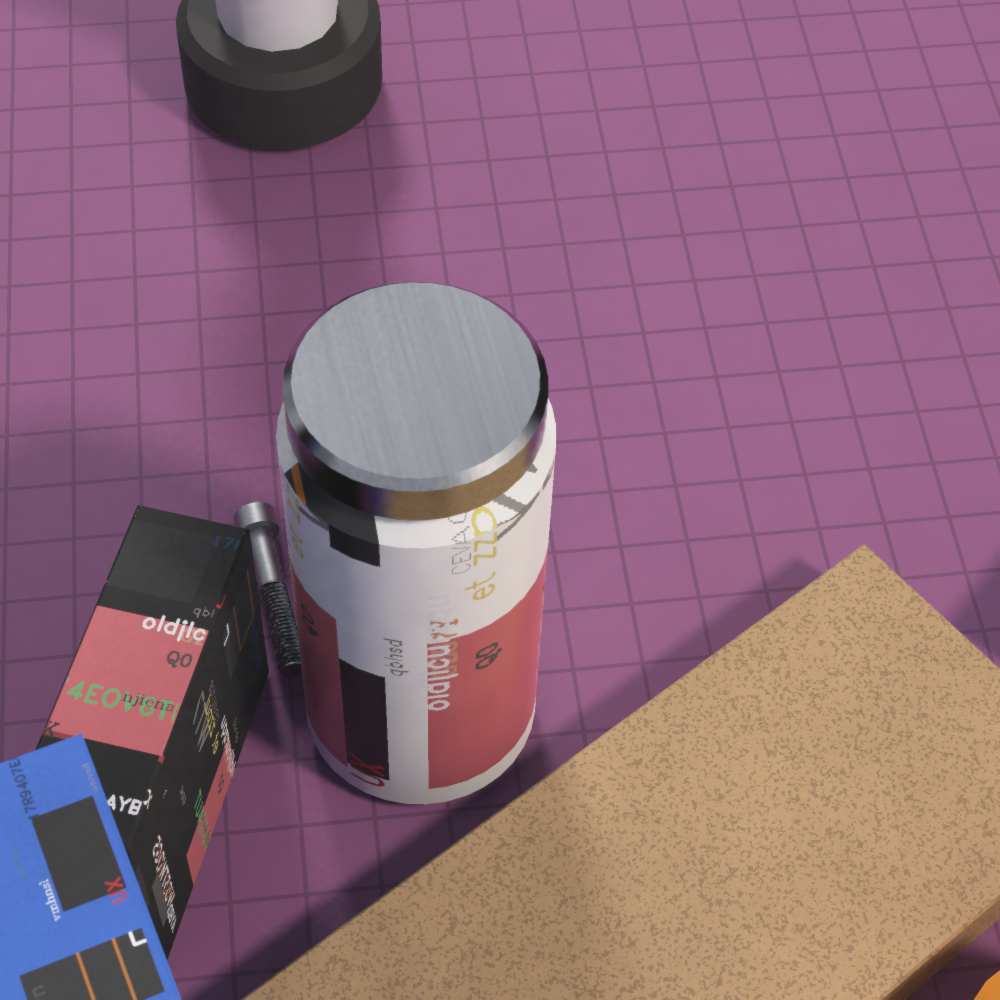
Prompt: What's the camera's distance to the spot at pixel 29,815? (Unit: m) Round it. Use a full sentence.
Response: Relative to the camera, the spot at pixel 29,815 sits at a depth of 0.36 metres.

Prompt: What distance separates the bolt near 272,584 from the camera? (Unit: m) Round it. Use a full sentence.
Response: The bolt near 272,584 is at a depth of 0.58 metres.

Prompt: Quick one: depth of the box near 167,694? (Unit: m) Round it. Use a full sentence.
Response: The photo places the box near 167,694 at a depth of 0.49 metres.

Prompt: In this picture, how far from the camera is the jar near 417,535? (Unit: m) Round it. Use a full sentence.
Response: The depth of the jar near 417,535 is 0.45 metres.

